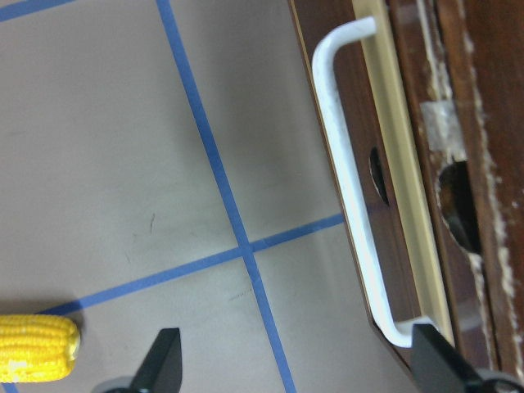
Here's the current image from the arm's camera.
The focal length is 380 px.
With a barrier placed midway between the white bar handle located at 352,32 and the corn located at 38,344, which side of it in the image, left or right, would the arm reach to grab the corn located at 38,344?

Left

Suppose the right side of the image were blacked out. Would the corn located at 38,344 be hidden?

No

If the image were mistakenly rotated a full 360 degrees, which side of centre would the white bar handle located at 352,32 land on, left or right?

Right

